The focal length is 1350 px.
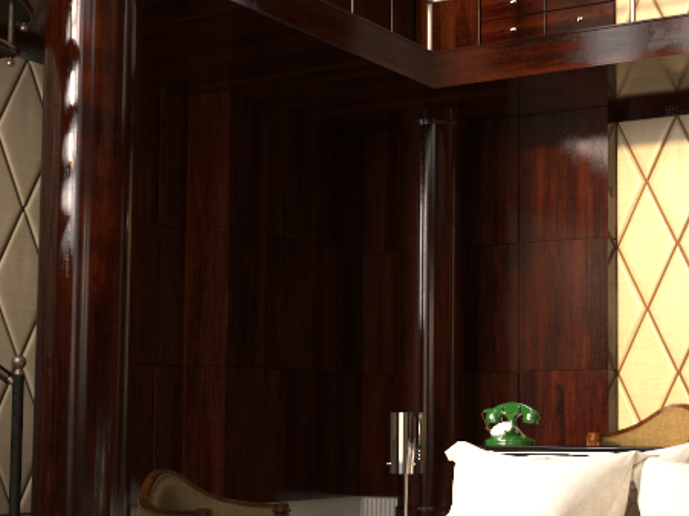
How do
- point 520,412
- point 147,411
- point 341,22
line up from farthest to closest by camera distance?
1. point 147,411
2. point 341,22
3. point 520,412

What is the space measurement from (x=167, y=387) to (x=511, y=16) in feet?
8.17

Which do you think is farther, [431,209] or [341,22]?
[431,209]

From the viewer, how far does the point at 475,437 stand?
252 inches

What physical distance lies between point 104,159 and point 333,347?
239 cm

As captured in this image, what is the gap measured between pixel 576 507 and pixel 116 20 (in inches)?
93.2

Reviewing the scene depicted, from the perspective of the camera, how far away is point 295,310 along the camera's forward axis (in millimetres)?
6397

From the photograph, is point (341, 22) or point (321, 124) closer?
point (341, 22)

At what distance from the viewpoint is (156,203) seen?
19.8 ft

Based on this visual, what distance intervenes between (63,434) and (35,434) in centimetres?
12

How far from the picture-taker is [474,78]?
587 centimetres

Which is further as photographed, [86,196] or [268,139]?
[268,139]

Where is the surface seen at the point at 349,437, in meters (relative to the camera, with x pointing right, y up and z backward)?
(0.02, -0.89, -6.69)

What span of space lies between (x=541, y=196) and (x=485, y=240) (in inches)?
14.1

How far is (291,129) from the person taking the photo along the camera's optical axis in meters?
6.45

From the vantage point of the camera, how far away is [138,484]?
5810 millimetres

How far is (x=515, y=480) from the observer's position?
10.3 ft

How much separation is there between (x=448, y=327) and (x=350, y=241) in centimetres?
85

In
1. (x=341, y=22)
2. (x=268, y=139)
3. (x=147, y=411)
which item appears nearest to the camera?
(x=341, y=22)

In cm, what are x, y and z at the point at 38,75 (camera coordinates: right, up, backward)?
(-119, 71, -552)

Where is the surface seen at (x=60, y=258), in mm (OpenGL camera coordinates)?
(-896, -6, -4422)

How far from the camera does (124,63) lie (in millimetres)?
4547

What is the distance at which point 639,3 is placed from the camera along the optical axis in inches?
247
